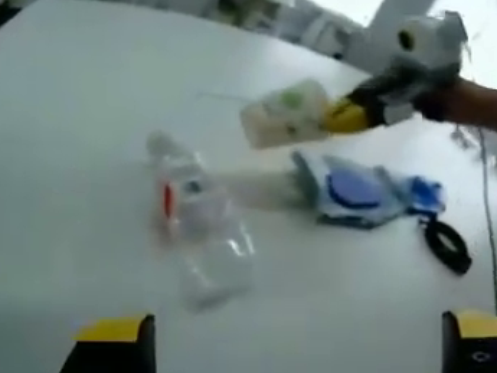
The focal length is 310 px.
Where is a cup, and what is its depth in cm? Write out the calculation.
Pixel: (287, 117)
Endpoints: (242, 120), (329, 106)
Apparent size = √((329 − 242)² + (120 − 106)²) = 88 px
True size ≈ 9.1 cm
Distance = focal length × true size / apparent size = 310 × 9.1 / 88 = 32.1 cm
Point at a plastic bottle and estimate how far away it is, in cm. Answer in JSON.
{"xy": [211, 242], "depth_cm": 26.6}
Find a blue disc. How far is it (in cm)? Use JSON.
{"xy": [355, 192], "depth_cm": 44.4}
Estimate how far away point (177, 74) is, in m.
0.51
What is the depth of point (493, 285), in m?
0.46
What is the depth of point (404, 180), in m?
0.52
